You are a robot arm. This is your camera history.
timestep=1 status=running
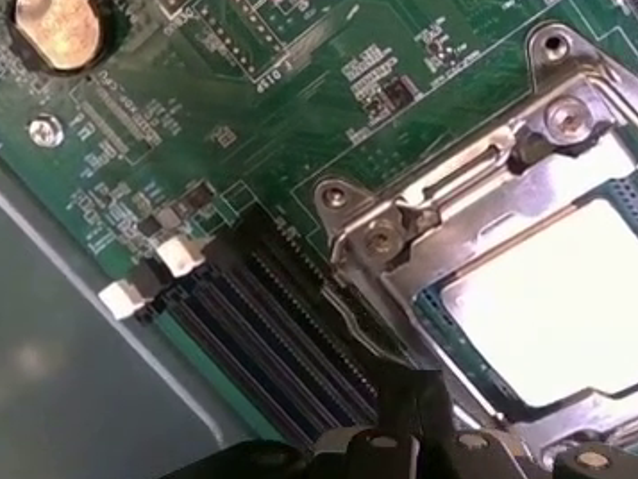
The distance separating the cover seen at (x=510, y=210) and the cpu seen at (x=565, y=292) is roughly 0.022 m.
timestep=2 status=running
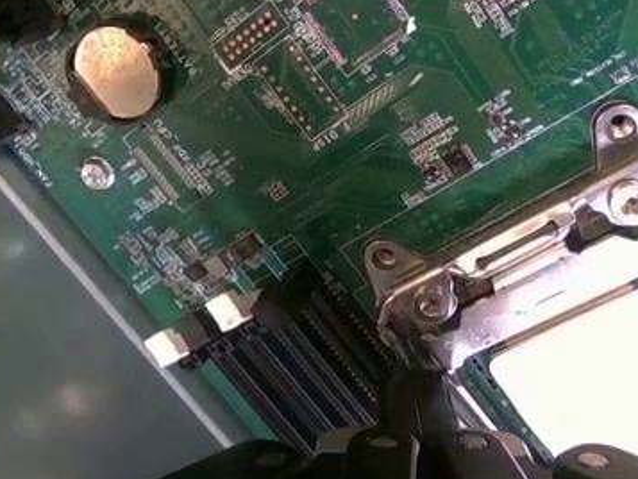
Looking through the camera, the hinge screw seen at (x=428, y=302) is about 0.151 m away.
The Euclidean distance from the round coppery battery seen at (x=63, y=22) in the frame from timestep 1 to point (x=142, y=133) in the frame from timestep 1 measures 0.029 m.
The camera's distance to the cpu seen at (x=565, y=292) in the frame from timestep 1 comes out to 0.145 m.
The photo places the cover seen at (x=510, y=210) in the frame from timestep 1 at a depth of 0.140 m.
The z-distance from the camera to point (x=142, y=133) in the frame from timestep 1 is 0.160 m.
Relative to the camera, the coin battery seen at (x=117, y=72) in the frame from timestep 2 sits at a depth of 0.147 m.
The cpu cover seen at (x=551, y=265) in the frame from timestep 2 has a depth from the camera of 0.138 m.
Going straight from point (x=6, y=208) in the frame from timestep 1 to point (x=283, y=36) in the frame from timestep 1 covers 0.080 m.
